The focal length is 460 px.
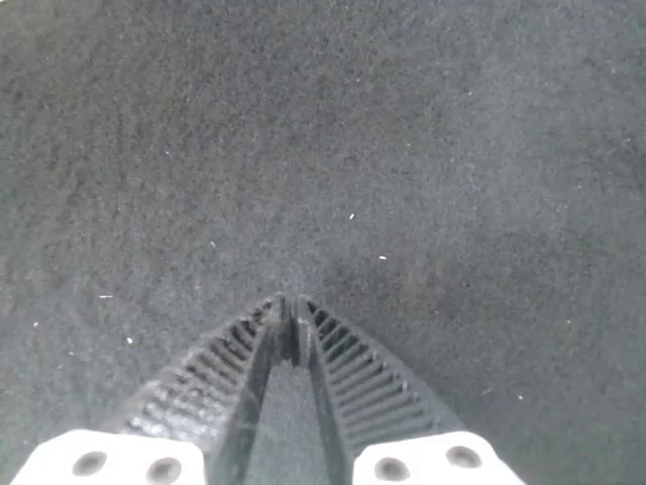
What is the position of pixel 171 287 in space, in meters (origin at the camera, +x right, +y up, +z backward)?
(-0.049, -0.017, -0.152)

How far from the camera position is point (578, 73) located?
0.155 metres

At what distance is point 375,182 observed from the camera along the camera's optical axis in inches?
6.07

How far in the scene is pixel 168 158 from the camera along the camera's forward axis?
6.13 inches

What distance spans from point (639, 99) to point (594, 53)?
0.071 ft

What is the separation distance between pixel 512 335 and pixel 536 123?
71mm

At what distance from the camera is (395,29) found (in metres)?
0.157

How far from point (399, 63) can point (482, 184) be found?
1.97 inches

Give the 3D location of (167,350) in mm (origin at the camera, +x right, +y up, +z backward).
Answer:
(-49, -38, -151)

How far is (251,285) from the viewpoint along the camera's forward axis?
0.499 ft

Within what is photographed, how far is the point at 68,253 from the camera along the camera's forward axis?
0.508 feet

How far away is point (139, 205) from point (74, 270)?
31mm

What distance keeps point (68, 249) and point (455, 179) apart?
132 mm

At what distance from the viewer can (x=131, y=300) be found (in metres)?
0.152

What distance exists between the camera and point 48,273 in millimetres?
155

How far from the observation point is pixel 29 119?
0.160m

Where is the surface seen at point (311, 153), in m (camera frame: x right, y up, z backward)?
(-0.002, 0.028, -0.155)

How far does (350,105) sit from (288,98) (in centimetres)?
2.1
